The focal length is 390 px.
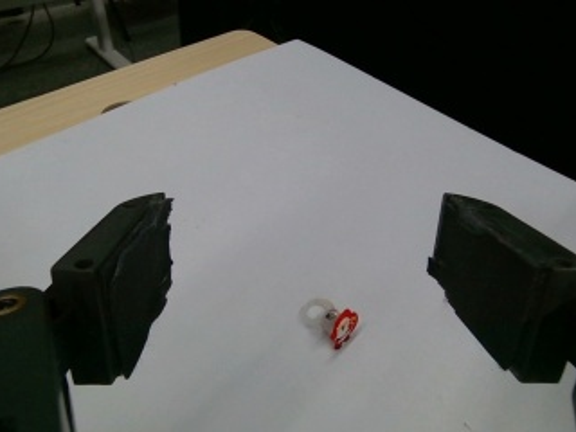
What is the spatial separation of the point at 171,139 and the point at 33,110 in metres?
0.153

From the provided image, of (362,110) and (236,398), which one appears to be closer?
(236,398)

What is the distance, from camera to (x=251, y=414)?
211 mm

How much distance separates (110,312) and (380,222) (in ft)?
0.883

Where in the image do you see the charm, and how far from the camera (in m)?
[335,324], 0.231 m

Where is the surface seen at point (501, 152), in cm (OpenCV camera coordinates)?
(21.9, -6.6, 40.6)

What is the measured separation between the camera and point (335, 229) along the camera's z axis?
307mm

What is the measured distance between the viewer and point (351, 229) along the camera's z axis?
1.013 ft

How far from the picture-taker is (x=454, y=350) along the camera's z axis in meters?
0.252

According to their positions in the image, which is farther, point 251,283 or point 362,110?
point 362,110

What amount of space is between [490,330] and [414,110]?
1.302 feet

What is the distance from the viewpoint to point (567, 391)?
0.244 metres

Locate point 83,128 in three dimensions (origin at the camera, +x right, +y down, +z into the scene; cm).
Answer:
(-18.2, -7.8, 34.2)

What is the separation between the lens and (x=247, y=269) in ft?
0.891

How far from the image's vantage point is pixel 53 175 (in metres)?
0.303

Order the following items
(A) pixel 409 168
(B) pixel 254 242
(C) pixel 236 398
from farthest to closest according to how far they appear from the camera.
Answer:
(A) pixel 409 168, (B) pixel 254 242, (C) pixel 236 398

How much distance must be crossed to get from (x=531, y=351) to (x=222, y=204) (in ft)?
0.844

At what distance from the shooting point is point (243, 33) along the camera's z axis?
0.549m
